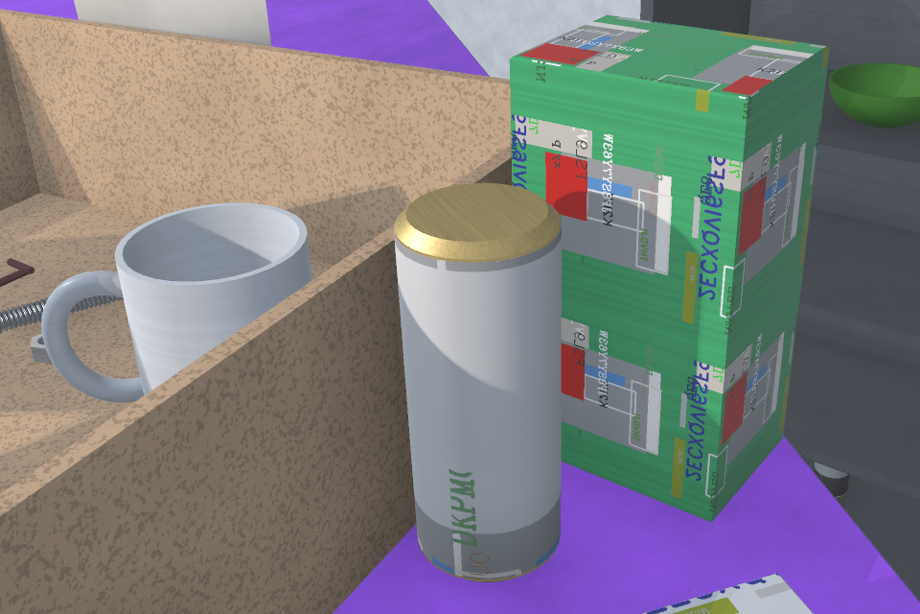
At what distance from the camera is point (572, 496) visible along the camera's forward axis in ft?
1.433

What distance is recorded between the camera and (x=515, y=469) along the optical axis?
370 millimetres

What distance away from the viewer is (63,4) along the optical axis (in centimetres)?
119.9

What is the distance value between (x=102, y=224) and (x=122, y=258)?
26.2cm

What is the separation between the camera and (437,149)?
1.786 feet

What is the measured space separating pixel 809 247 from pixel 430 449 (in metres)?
1.275

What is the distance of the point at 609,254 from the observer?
1.301ft

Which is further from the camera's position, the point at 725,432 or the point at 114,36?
the point at 114,36

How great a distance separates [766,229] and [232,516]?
20.0cm

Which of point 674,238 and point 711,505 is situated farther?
point 711,505

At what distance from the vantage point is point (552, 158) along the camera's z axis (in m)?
0.395

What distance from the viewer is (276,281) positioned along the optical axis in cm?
42.5

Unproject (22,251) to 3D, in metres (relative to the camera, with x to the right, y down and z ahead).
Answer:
(-0.254, -0.032, 0.648)

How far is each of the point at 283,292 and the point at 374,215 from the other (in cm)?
16.2

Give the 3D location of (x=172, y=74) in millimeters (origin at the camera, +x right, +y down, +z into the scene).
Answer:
(-159, -128, 616)

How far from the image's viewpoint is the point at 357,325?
0.361 meters

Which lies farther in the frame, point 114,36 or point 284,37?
point 284,37

